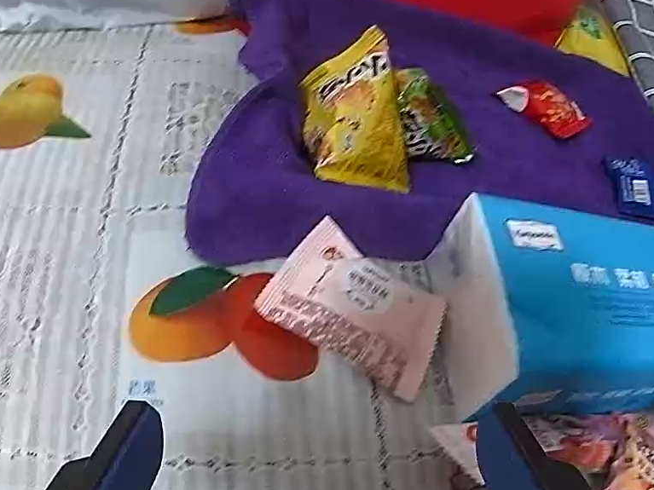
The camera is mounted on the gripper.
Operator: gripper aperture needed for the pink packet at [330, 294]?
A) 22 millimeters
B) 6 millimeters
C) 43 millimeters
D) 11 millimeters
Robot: C)
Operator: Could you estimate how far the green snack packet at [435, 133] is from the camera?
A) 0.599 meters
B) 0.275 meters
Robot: B)
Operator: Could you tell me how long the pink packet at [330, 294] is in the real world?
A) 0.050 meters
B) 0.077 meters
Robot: B)
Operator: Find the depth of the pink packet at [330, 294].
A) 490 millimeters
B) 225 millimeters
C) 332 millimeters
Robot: B)
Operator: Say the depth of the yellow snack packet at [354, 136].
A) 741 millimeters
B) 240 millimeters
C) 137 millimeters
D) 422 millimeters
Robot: B)
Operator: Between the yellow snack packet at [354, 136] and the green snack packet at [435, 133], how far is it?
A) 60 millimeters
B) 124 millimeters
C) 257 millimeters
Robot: A)
